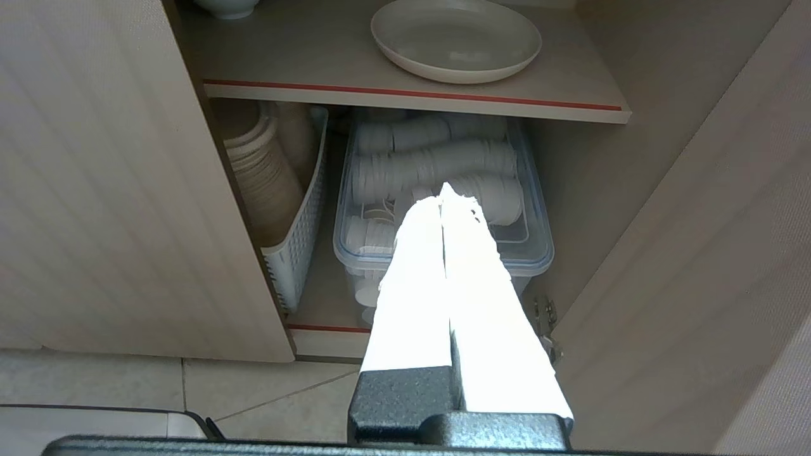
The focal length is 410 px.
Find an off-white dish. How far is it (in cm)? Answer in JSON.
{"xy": [463, 42], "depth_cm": 51.0}
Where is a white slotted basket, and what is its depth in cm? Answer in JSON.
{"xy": [288, 257], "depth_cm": 60.8}
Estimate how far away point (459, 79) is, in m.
0.429
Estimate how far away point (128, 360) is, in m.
0.733
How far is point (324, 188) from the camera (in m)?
0.772
